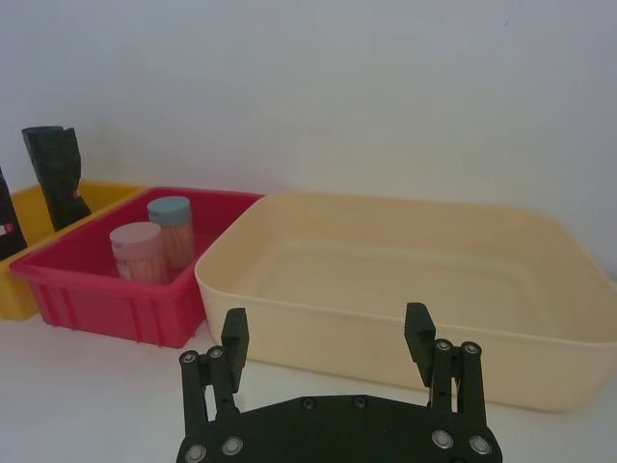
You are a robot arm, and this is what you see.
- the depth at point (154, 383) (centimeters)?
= 32.1
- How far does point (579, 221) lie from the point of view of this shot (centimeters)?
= 46.5
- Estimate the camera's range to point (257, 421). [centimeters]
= 10.7
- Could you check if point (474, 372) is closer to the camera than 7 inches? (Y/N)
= Y
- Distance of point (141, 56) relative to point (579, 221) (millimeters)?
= 608
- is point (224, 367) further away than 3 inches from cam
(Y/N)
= Y
